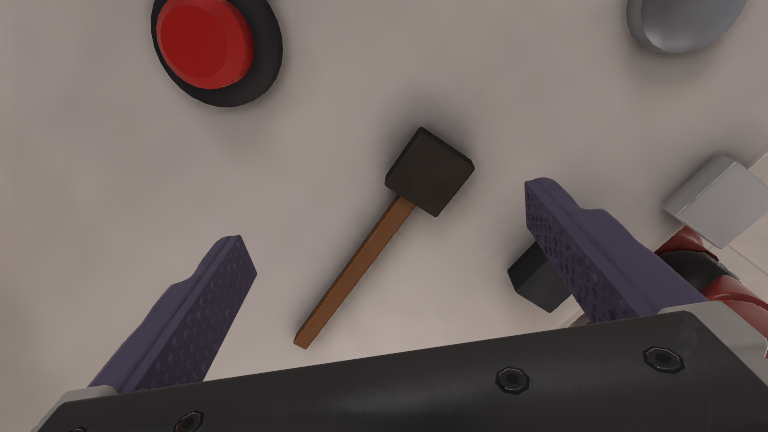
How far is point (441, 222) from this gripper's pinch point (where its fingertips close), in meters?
0.150

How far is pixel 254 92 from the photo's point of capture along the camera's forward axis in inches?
9.85

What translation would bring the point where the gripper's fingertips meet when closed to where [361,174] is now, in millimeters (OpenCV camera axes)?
(-16, -36, 130)

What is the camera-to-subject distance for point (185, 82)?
0.248 metres

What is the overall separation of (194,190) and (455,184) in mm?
197

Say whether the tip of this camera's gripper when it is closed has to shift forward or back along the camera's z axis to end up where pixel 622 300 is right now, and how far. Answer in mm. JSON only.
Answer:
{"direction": "back", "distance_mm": 69}

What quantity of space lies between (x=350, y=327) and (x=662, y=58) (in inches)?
11.93

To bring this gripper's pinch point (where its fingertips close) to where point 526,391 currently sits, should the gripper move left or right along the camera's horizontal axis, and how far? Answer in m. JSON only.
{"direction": "right", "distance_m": 0.021}

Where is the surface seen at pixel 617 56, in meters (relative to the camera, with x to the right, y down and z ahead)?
(0.146, -0.100, 0.240)

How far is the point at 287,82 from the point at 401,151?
90 mm

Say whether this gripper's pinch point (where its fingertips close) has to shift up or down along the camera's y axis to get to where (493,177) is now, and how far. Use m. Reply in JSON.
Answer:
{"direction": "up", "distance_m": 0.033}

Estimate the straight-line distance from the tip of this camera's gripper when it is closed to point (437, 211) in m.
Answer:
0.124

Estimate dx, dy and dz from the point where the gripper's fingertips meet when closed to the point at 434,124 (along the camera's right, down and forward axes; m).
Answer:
(0.035, -0.068, 0.112)

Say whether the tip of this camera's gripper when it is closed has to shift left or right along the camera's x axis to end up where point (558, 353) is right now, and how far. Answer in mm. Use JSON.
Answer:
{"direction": "right", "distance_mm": 27}

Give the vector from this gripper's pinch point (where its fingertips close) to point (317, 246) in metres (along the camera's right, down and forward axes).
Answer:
(-0.053, 0.019, 0.159)

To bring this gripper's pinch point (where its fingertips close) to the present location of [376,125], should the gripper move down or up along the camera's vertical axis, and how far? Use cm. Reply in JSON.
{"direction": "up", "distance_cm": 6.8}

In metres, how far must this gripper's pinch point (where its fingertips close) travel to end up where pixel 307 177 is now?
0.149

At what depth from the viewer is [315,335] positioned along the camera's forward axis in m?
0.334

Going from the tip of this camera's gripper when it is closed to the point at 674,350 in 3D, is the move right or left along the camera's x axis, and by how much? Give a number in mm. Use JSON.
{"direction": "right", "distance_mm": 42}

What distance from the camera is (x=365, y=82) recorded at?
0.255 m
